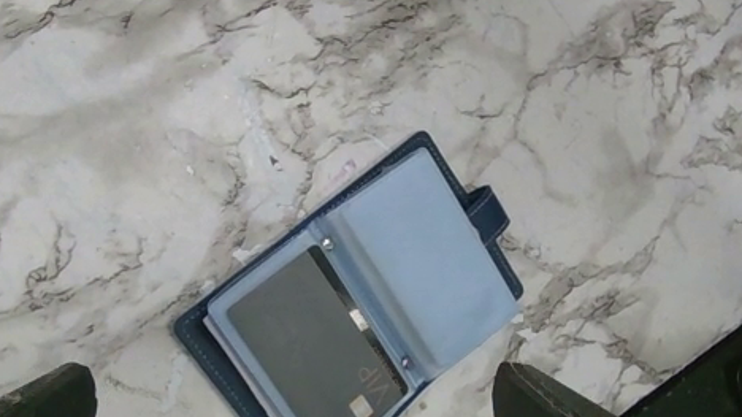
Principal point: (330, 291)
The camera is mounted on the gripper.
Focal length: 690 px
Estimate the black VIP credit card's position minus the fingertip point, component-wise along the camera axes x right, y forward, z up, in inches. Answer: (-0.3, 6.1, 0.3)
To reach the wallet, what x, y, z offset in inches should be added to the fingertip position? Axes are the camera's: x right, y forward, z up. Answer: (1.2, 6.8, 0.8)
